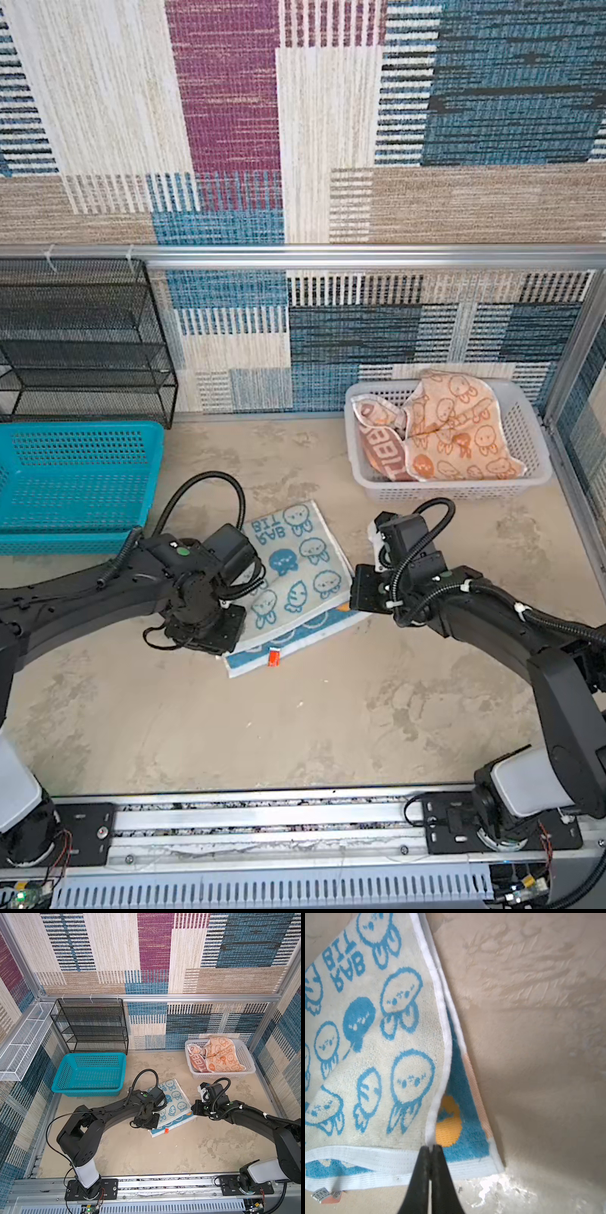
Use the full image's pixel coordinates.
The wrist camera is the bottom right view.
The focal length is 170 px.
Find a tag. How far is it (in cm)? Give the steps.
Location: (322, 1194)
Edge pixels: (312, 1193), (340, 1199)
Span in pixels = √((340 - 312)² + (1199 - 1193)²) = 29 px
True span ≈ 3.1 cm
Distance = focal length × true span / span in pixels = 170 × 3.1 / 29 = 18.2 cm
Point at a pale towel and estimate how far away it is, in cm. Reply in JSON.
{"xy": [361, 1059], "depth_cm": 17.5}
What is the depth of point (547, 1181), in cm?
10.9
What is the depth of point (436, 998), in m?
0.138
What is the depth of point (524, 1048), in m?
0.117
